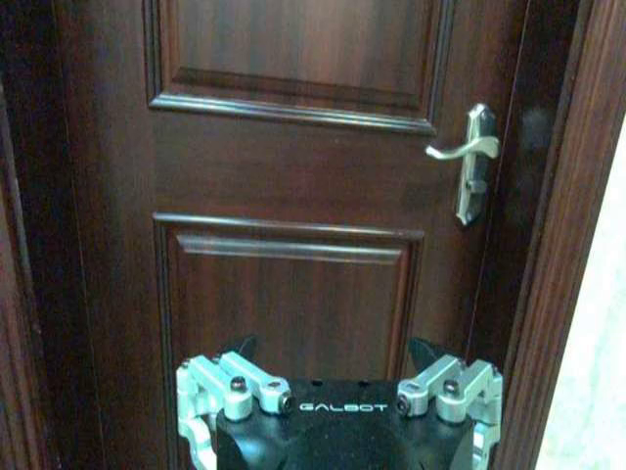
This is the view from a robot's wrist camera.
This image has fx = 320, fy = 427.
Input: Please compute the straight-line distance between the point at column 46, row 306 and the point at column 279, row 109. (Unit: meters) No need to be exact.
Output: About 0.40 metres
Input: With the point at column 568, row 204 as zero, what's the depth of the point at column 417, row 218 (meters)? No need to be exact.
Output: About 0.11 metres
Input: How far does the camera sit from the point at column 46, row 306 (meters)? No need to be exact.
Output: About 0.45 metres
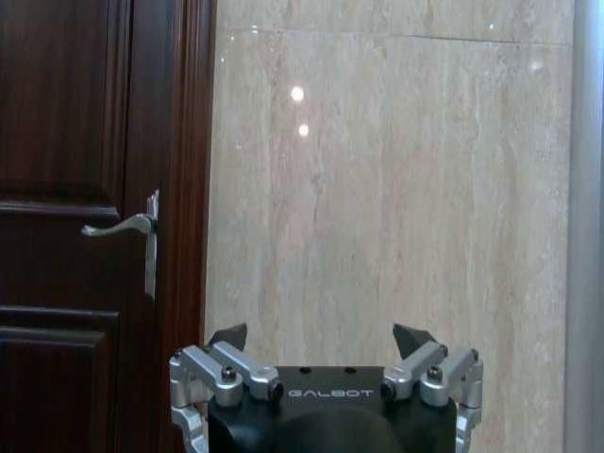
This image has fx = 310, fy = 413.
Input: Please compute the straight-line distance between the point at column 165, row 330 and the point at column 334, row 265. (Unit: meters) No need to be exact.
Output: About 0.24 metres
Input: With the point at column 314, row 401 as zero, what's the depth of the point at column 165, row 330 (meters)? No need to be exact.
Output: About 0.29 metres
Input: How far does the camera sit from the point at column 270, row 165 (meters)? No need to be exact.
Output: About 0.43 metres
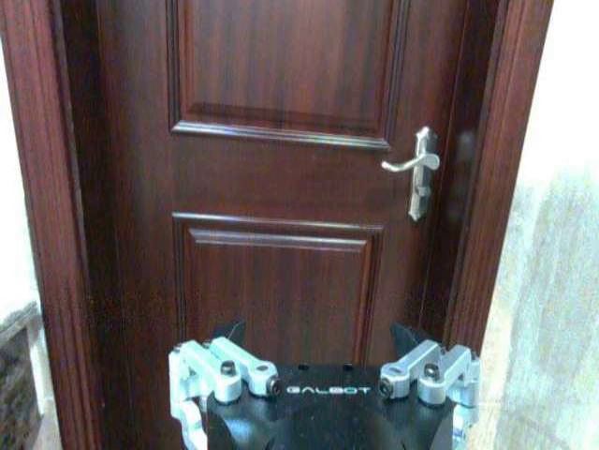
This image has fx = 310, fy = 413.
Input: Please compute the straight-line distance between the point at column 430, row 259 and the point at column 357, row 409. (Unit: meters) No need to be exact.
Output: About 0.61 metres
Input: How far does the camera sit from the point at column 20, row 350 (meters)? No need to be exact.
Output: About 0.53 metres
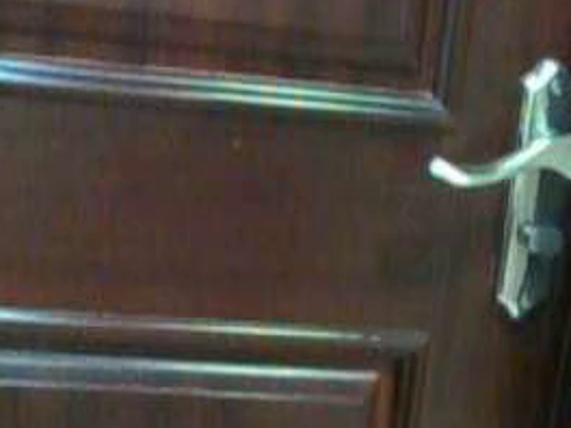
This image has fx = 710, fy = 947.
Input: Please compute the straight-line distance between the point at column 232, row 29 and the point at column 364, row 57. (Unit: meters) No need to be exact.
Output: About 0.10 metres
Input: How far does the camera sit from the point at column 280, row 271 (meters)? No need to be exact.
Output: About 0.54 metres
